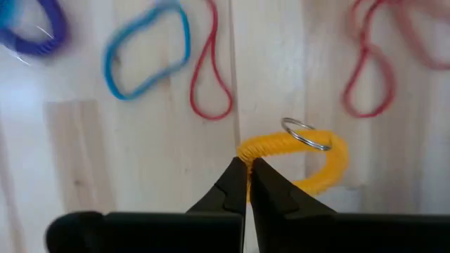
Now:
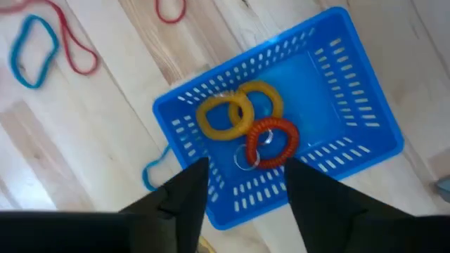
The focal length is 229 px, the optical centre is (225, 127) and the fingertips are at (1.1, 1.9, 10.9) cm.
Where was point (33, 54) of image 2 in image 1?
[144, 53]
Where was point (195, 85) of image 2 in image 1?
out of view
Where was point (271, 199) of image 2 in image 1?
out of view
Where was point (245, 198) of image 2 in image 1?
out of view
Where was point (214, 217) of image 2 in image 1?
out of view
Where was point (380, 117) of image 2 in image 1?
out of view
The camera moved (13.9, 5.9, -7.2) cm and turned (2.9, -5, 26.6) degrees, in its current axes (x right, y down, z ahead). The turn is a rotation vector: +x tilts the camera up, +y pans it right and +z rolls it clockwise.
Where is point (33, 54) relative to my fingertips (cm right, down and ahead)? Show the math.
Match in image 1: (144, 53)
Lens distortion: small
Without the rotation = (144, 53) rotated by (-2.9, 5, -26.6) degrees = (145, 105)
Disparity in x = 145 - 33 = 112 px
Pixels from centre = 145 - 225 = -80 px
Depth = (focal length * move right - pixels from centre * move ahead) / disparity = (229 * 13.9 - (-80) * (-7.2)) / 112 = (3183.1 - 576) / 112 = 2607.1 / 112 = 23.3 cm
Right of the camera: about -19.8 cm
Down from the camera: about -7.5 cm
From the fingertips = (right, down, depth) - fingertips = (-19.8, -7.5, 23.3) - (1.1, 1.9, 10.9) = (-20.9, -9.4, 12.4) cm
If I closed now, would that point be between the fingertips? no
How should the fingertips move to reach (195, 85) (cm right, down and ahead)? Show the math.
Match in image 1: out of view, so can't triangulate
Depth by eye: about 16.7 cm
Right of the camera = (x - centre x) * depth / focal length = (195 - 225) * 16.7 / 229 = -2.2 cm
Down from the camera = (y - centre y) * depth / focal length = (85 - 127) * 16.7 / 229 = -3.1 cm
From the fingertips = (right, down, depth) - fingertips = (-2.2, -3.1, 16.7) - (1.1, 1.9, 10.9) = (-3.3, -5.0, 5.8) cm
If I closed now, would that point be between the fingertips? no
